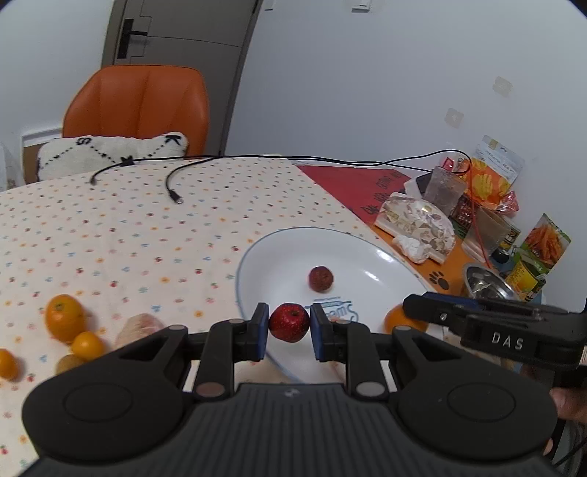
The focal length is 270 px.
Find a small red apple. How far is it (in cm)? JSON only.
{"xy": [290, 320], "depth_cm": 13.9}
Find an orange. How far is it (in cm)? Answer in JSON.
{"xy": [64, 313], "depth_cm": 14.6}
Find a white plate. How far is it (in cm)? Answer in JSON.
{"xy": [371, 279], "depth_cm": 30.5}
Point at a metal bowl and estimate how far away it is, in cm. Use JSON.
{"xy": [481, 282], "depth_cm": 34.7}
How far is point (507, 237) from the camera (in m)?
0.548
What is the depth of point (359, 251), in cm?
31.7
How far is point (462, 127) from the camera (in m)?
0.660
